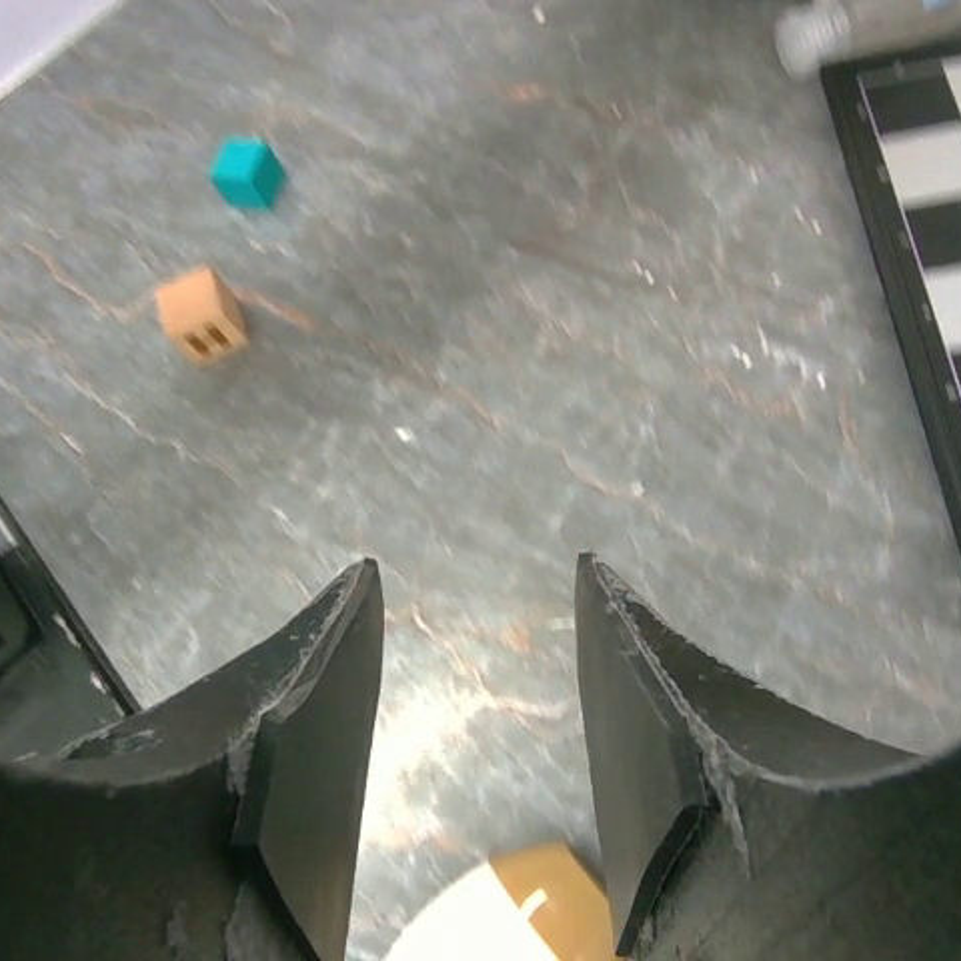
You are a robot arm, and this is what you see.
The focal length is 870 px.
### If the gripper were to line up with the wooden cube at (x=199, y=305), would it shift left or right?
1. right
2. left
2

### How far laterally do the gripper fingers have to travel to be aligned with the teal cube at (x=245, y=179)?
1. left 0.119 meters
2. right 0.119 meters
1

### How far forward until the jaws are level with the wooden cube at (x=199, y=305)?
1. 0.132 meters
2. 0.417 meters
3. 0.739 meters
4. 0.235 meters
4

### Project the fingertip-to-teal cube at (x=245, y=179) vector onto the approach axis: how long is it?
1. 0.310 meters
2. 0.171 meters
1

